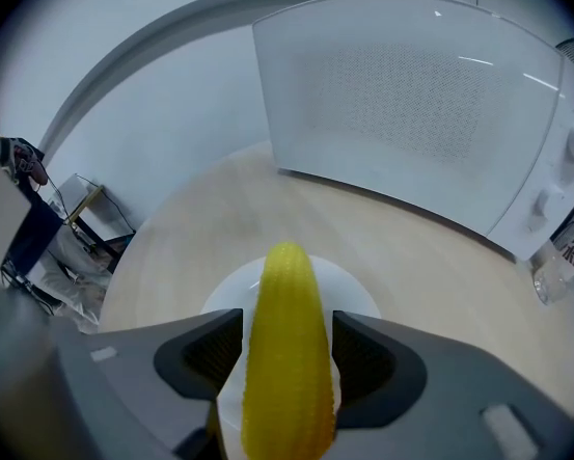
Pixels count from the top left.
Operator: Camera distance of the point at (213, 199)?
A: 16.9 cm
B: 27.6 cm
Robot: B
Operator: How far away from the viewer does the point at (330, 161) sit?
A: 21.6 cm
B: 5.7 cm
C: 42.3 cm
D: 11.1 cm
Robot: A
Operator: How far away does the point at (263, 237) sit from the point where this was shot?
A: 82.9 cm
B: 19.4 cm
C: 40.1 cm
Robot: B
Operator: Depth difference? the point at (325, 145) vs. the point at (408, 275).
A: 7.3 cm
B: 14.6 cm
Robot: A
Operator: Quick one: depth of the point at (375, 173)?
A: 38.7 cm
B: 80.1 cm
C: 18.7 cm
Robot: C
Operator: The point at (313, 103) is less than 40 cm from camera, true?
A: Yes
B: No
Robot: A
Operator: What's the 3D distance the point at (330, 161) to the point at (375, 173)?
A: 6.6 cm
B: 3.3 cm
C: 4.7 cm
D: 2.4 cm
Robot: A
